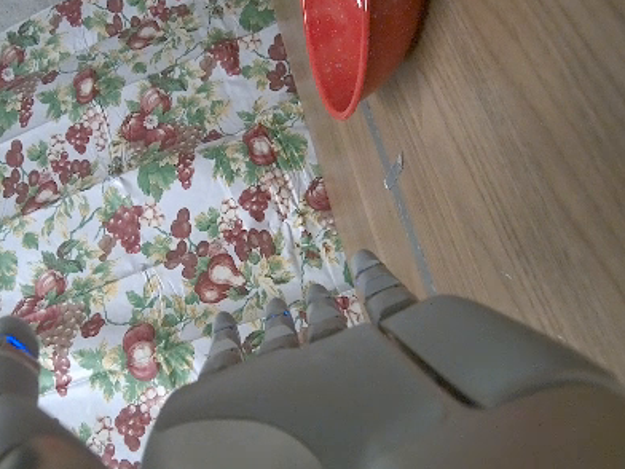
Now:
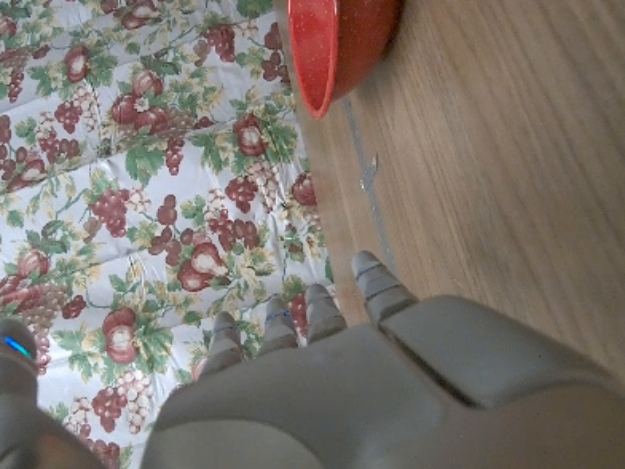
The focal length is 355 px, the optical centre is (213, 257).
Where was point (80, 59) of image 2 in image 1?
[88, 82]
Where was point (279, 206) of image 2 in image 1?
[294, 213]
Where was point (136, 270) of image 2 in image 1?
[153, 285]
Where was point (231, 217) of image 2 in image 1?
[246, 227]
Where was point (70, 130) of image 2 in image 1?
[81, 150]
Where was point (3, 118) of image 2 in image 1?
[15, 143]
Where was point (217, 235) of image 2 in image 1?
[233, 245]
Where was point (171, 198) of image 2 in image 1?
[184, 211]
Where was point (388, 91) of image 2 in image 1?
[413, 88]
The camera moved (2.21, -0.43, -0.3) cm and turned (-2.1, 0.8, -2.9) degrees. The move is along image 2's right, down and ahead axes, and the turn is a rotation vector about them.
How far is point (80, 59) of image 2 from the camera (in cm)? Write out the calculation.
In image 1: (88, 82)
Lens distortion: small, but non-square pixels can throw off triangulation
Depth by eye ≈ 79.3 cm
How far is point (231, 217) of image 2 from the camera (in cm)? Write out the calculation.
In image 1: (246, 227)
Lens distortion: small
With the camera's turn undone = (246, 227) rotated by (2.1, -0.8, 2.9) degrees = (243, 215)
Disparity in x = 243 - 231 = 12 px
Pixels from centre = 243 - 213 = 30 px
Depth = (focal length × move right - pixels from centre × move ahead) / disparity = (355 × 2.21 - 30 × (-0.3)) / 12 = (784.55 - (-9)) / 12 = 793.55 / 12 = 66.1 cm
